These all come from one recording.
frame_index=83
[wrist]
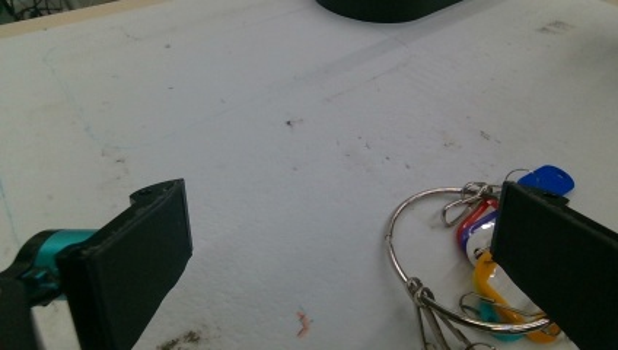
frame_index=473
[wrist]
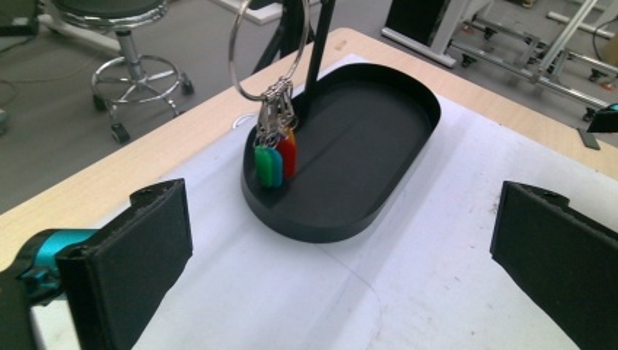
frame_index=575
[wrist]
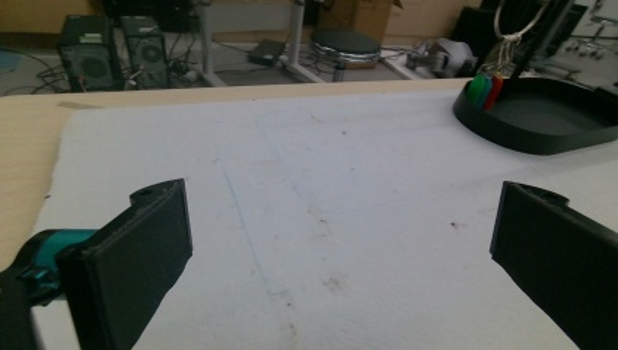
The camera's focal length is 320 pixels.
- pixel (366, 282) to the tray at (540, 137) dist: 12.1 inches
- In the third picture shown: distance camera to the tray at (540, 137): 14.8 inches
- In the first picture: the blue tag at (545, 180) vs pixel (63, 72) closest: the blue tag at (545, 180)
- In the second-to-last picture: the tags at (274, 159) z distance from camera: 11.5 inches
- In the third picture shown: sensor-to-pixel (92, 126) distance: 12.2 inches
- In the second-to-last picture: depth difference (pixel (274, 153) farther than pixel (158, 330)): 2.4 inches
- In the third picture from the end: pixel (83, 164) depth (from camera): 7.8 inches
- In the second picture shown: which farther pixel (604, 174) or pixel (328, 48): pixel (328, 48)
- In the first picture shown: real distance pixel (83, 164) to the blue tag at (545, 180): 11.6 inches
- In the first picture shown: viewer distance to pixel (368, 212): 7.4 inches
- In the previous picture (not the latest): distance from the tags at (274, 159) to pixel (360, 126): 6.0 inches
